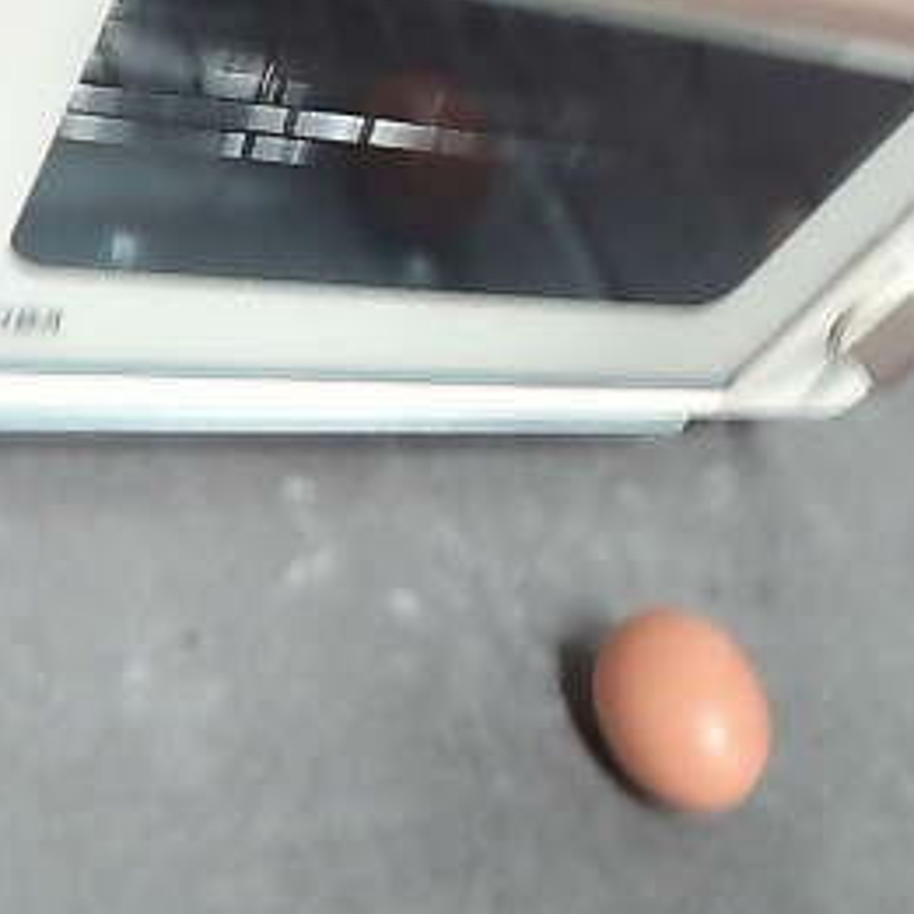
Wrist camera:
**More than 3 cm wide: is that true of the egg at pixel (677, 698)? Yes or no?**
yes

